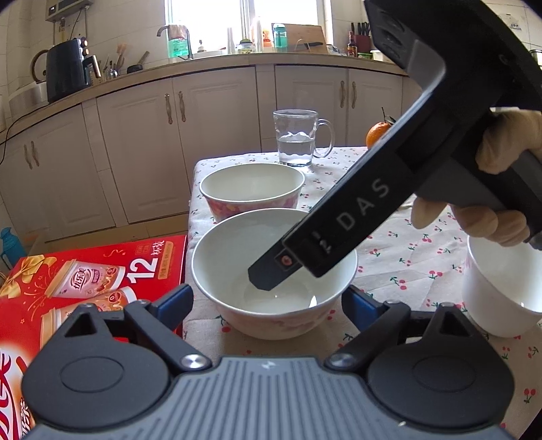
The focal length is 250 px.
Out of the spot at 253,221 and the spot at 371,258, the one further from the camera is the spot at 371,258.
Seen from the camera, of the spot at 273,84 and the spot at 401,267 the further one is the spot at 273,84.
The camera is separated from the spot at 64,170 by 923 mm.
For the spot at 237,151 versus the spot at 182,116, closer to the camera is the spot at 182,116.
A string stretched from the spot at 371,258 to the spot at 401,267 would measure 33 mm.
